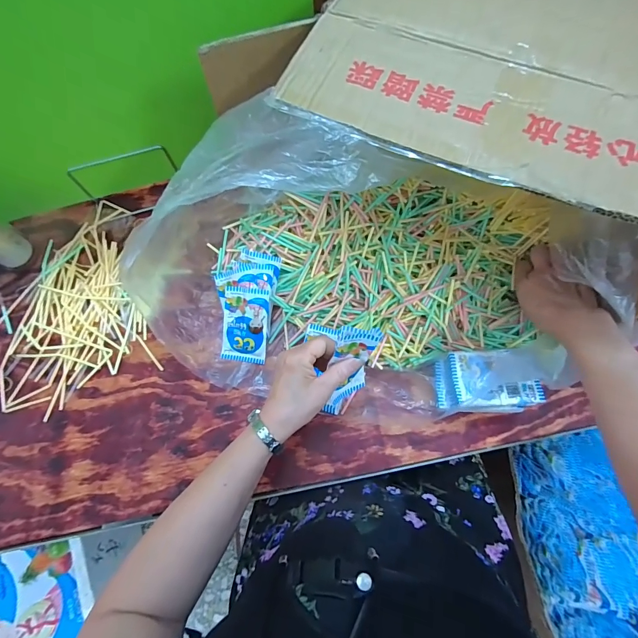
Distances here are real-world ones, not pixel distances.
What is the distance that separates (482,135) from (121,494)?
1.907 ft

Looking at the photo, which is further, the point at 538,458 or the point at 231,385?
the point at 538,458

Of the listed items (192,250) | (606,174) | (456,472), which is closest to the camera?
(606,174)

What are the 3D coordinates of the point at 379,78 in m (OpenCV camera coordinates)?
(0.054, -0.215, 0.321)

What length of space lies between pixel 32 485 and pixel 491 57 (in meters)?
0.720

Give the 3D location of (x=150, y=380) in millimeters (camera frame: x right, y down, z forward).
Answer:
(-240, 87, 524)

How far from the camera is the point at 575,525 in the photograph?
0.578 metres

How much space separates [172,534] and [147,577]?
0.116 ft

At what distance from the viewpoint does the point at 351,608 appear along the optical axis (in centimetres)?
24.6

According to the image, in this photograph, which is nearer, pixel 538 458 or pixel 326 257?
pixel 326 257

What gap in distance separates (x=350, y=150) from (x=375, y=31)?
0.442 ft

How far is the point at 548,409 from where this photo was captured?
1.610 feet

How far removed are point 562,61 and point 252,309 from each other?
426mm

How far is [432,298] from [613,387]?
214 mm

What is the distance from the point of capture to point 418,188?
52.1 centimetres

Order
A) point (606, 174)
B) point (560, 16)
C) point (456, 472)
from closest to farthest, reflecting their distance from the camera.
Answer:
point (606, 174) < point (560, 16) < point (456, 472)

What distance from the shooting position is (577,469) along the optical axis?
1.927ft

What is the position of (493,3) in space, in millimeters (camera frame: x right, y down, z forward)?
(167, -301, 340)

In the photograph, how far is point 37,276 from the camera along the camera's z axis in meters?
0.578

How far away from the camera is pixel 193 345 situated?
51.9 cm

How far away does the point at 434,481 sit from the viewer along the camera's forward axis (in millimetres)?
494

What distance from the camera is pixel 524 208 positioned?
0.474m

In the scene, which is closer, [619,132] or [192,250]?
[619,132]
